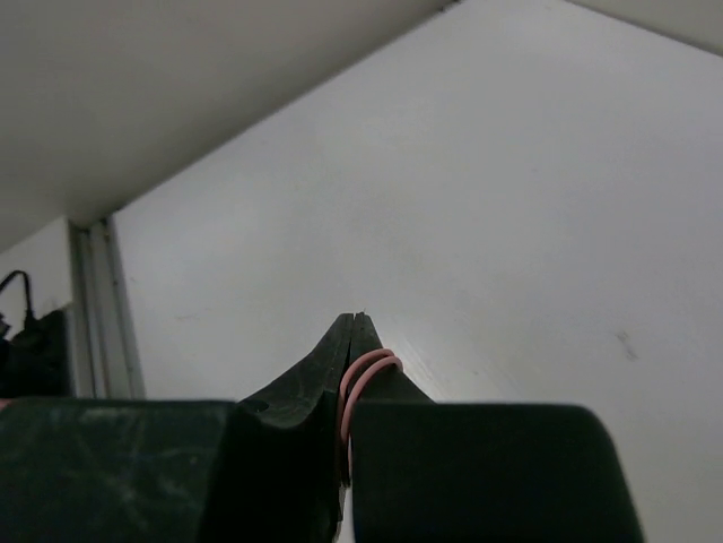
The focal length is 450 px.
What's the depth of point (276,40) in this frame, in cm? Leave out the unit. 65.0
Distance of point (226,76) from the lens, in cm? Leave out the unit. 65.0
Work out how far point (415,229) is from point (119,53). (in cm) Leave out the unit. 45.7
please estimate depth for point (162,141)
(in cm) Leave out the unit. 66.4
